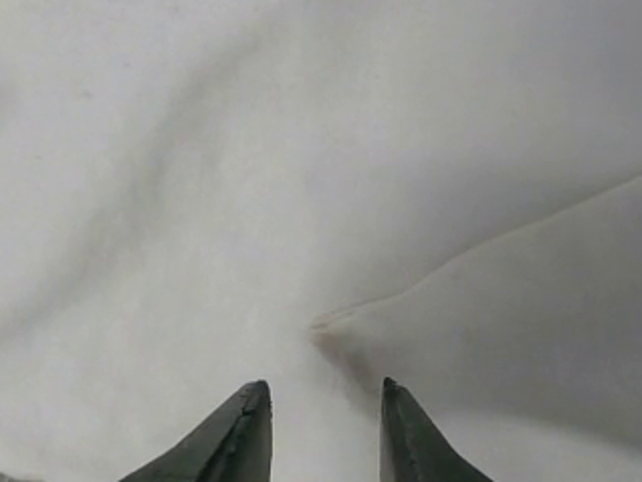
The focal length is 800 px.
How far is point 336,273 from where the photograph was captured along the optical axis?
164 millimetres

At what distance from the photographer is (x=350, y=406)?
0.176 metres

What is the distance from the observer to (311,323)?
0.554ft

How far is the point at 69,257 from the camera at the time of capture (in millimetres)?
171

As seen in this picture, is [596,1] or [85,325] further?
[85,325]

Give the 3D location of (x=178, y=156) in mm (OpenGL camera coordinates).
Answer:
(-28, 16, -159)

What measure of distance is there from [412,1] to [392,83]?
0.015 m

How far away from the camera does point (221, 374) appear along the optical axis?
0.581ft

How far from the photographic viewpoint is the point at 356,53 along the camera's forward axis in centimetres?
14.7

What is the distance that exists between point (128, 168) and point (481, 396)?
0.289 ft

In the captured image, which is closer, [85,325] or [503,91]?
[503,91]

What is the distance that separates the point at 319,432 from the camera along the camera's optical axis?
0.180 metres

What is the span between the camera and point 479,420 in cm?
17.3

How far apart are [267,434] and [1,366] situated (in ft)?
0.258

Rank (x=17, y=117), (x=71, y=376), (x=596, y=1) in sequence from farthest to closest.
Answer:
1. (x=71, y=376)
2. (x=17, y=117)
3. (x=596, y=1)

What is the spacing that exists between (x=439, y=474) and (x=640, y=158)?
0.081 m

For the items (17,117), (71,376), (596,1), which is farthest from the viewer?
(71,376)

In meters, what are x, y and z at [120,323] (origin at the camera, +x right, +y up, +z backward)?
(-0.044, -0.018, -0.176)

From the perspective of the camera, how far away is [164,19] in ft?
0.488

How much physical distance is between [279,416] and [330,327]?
0.027 metres

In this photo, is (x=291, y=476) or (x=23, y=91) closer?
(x=23, y=91)

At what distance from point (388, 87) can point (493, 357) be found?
0.061 m

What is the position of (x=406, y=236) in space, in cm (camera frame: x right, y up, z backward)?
(1.7, 0.1, -15.9)
